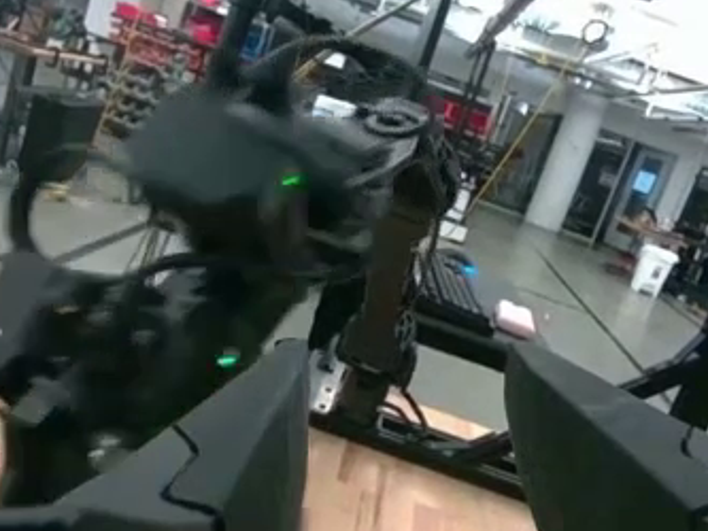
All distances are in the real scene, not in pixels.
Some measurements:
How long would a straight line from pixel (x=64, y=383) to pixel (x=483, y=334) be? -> 35.5 in
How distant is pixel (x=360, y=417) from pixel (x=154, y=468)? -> 30.2 in
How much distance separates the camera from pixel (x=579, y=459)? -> 3.1 in
